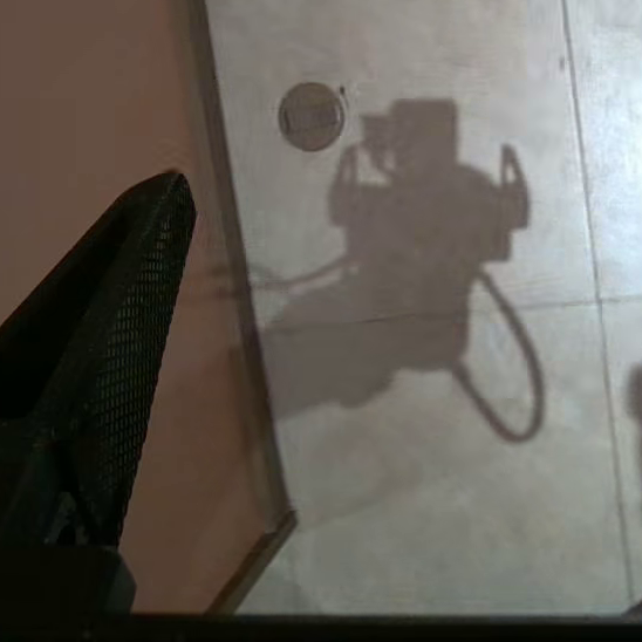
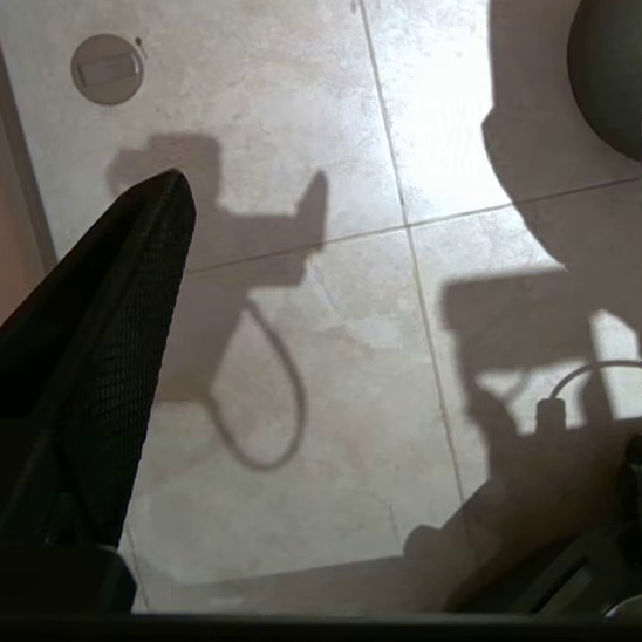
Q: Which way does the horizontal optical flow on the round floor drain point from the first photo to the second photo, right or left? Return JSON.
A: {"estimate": "left"}
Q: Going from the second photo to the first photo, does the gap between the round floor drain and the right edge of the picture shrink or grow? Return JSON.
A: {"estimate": "shrink"}
